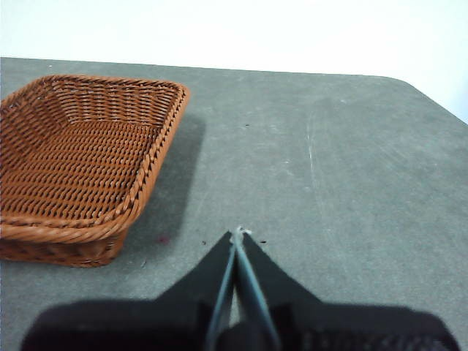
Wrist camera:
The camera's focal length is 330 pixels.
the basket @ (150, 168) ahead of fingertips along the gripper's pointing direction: 13.7 centimetres
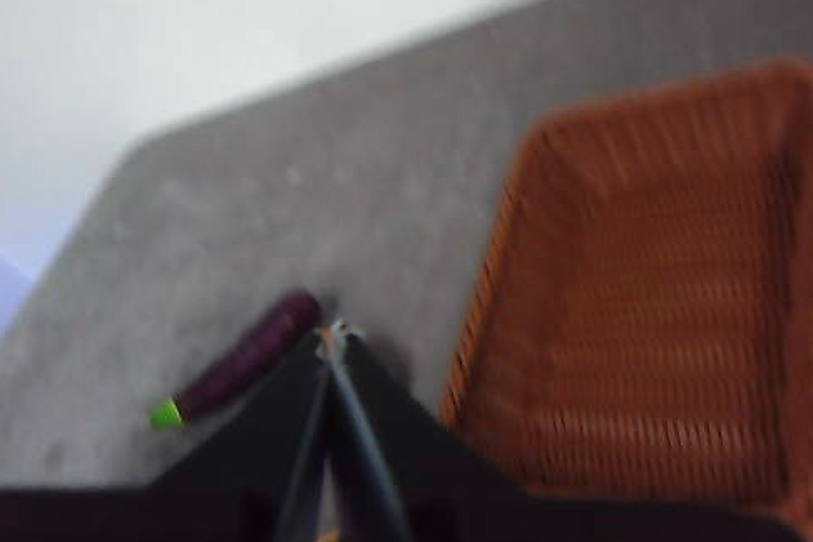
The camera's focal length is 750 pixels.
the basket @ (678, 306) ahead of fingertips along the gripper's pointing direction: 26.4 centimetres
